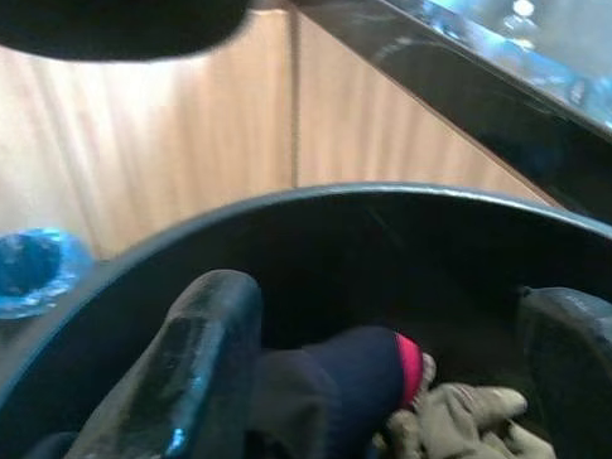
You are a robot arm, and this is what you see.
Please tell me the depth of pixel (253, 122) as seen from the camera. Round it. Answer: Estimated at 116 centimetres.
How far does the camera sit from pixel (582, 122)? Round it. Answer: It's 47 centimetres away.
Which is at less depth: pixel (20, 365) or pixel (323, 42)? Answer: Pixel (20, 365) is the nearer one.
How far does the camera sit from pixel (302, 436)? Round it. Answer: It's roughly 21 centimetres from the lens.
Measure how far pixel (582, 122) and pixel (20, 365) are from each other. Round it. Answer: 49 centimetres or so.
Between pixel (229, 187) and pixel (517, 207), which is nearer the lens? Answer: Pixel (517, 207) is closer to the camera.
